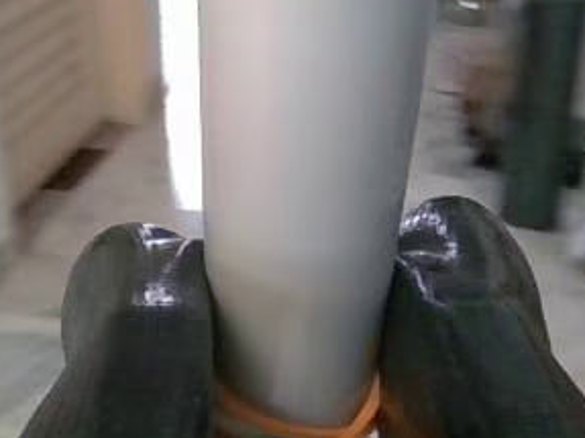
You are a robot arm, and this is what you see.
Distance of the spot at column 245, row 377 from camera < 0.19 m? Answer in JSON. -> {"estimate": true}
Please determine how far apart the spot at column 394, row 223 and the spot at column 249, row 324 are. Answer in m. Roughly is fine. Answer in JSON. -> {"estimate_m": 0.02}
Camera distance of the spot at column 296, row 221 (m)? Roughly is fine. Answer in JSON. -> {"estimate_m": 0.08}
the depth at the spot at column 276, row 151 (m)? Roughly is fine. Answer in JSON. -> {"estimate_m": 0.07}
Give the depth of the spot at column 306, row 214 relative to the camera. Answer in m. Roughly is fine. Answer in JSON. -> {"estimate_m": 0.08}
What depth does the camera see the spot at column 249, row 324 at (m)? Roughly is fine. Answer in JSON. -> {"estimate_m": 0.08}
